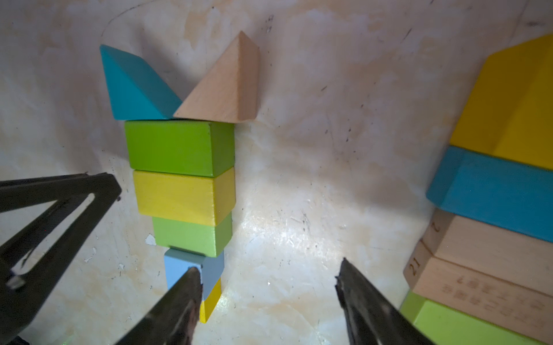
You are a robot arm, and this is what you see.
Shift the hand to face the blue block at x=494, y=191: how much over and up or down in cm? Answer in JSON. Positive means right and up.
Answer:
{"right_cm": 10.4, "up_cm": 3.8}
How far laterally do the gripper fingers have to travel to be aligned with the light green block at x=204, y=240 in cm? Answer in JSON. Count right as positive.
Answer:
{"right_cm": -4.4}
